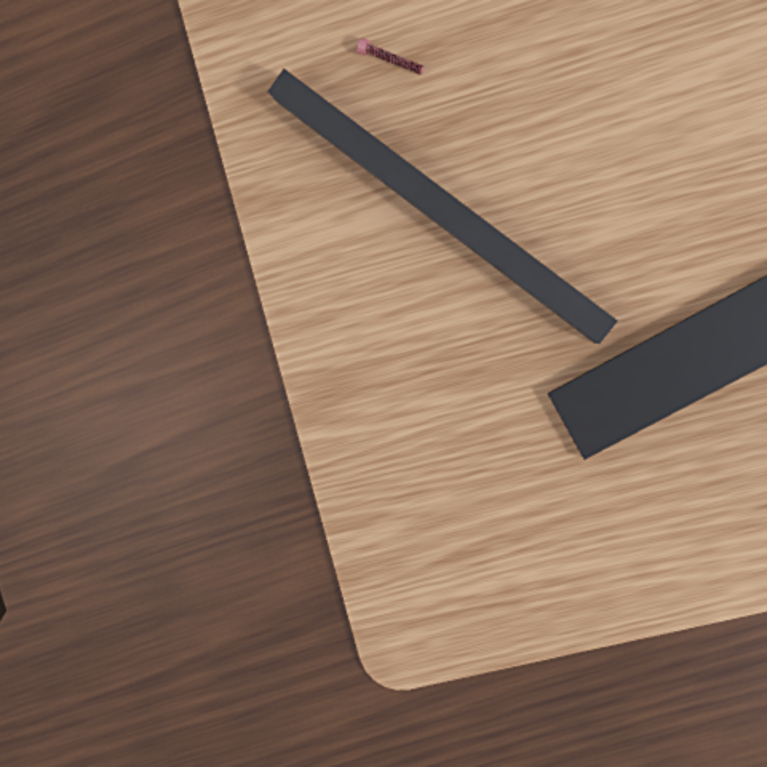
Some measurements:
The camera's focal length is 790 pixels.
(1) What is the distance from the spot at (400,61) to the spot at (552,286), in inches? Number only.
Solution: 3.2
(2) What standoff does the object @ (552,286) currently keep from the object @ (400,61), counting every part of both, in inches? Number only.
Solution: 0.7
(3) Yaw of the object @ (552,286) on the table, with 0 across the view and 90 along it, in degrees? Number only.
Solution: 37
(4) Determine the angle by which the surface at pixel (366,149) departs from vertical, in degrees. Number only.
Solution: 90
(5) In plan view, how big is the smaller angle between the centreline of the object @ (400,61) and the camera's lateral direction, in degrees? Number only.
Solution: 23
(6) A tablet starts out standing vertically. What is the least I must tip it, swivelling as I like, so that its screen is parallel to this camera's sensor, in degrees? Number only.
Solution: 82
